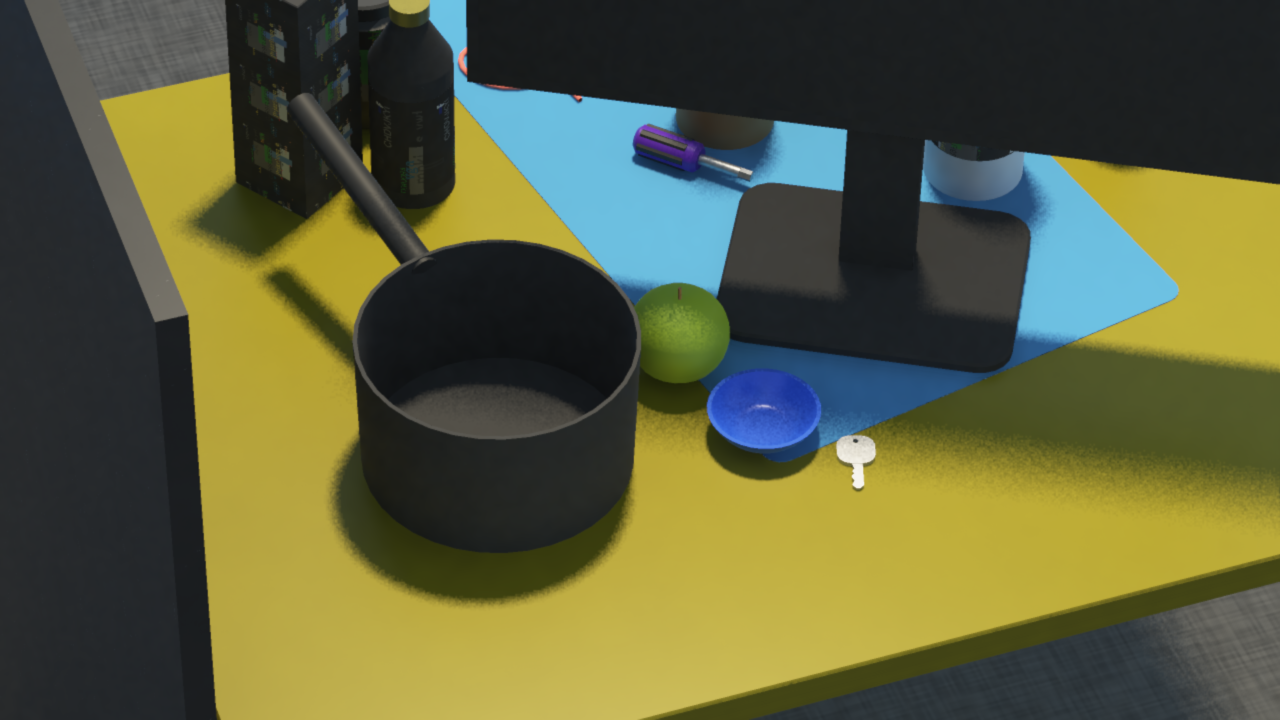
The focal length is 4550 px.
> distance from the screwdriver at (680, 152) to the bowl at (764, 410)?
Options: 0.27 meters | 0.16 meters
0.27 meters
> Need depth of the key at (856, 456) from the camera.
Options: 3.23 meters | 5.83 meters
3.23 meters
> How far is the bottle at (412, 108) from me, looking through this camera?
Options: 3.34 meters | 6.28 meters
3.34 meters
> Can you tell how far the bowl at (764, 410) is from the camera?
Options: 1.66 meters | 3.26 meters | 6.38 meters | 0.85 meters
3.26 meters
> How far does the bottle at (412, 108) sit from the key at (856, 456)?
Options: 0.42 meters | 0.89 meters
0.42 meters
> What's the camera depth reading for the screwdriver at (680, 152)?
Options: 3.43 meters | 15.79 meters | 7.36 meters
3.43 meters
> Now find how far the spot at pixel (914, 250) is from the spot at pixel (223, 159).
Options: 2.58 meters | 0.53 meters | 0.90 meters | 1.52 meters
0.53 meters
